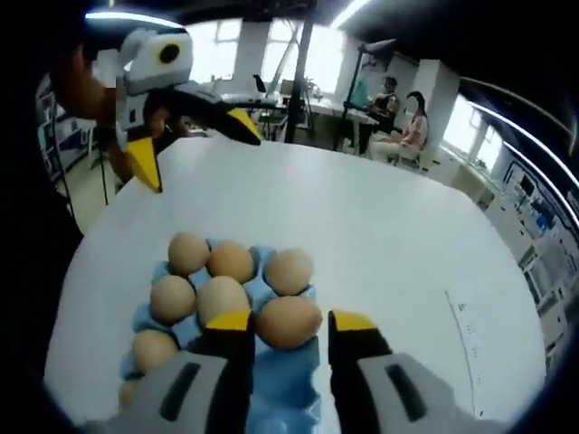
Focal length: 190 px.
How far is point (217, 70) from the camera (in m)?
3.00
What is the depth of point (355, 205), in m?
0.33
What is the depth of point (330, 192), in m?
0.35
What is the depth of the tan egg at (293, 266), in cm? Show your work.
Physical size ≈ 3.8 cm
Opposite edges: (272, 287), (305, 255)
Size in pixels = √((305 - 272)² + (287 - 255)²) = 46 px
Distance = focal length · physical size / size in pixels = 190 · 3.8 / 46 = 15.7 cm
